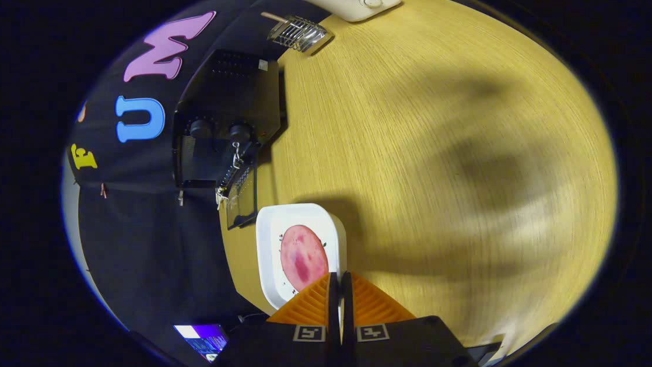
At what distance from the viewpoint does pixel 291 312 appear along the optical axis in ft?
0.27

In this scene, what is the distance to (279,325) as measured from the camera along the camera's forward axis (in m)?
0.06

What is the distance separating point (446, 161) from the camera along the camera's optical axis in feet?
0.42

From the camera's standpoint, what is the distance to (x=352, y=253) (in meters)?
0.20

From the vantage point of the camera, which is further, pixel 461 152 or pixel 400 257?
pixel 400 257

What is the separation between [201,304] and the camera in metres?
0.74

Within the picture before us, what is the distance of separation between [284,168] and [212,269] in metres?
1.03

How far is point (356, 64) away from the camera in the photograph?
0.653 ft

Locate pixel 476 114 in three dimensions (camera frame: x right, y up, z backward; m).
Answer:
(0.115, 0.066, -0.105)

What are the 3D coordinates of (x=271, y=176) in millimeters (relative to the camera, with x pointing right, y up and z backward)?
(-102, 16, -348)

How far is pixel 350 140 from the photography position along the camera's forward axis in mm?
203

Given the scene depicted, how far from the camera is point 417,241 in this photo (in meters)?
0.14

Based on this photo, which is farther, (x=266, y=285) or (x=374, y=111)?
(x=266, y=285)

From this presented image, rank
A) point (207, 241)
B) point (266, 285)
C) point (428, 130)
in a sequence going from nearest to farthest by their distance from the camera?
point (428, 130) → point (266, 285) → point (207, 241)

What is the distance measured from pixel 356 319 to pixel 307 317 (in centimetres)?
2.6

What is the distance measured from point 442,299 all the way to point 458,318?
0.04m

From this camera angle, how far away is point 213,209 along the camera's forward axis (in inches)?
40.30

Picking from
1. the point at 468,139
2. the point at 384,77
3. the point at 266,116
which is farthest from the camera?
the point at 266,116

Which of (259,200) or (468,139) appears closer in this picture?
(468,139)

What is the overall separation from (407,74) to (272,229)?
27.0cm

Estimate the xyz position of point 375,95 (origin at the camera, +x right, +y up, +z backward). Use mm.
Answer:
(49, 108, -178)

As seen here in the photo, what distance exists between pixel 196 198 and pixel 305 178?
1067 mm

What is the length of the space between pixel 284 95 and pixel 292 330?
0.39 metres
